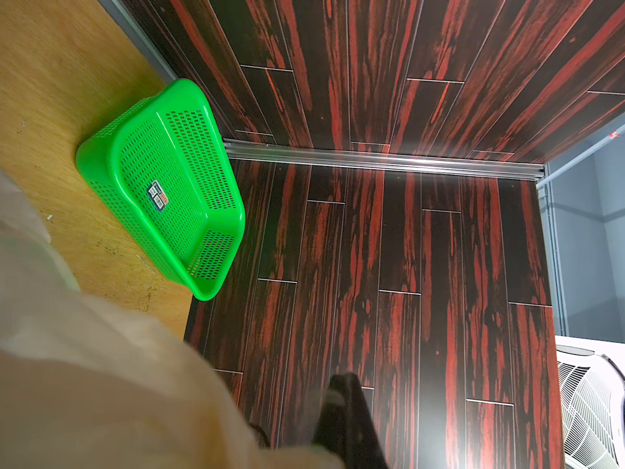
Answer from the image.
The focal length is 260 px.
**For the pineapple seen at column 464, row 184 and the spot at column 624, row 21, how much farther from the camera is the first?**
There isn't a pineapple in this view.

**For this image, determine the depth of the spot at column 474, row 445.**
About 58.4 cm.

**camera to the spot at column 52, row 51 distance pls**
The camera is 37.8 cm from the spot at column 52, row 51.

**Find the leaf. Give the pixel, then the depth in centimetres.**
I'd need a view that shows the leaf, and this one doesn't.

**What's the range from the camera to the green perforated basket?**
It's roughly 57.8 cm from the lens.

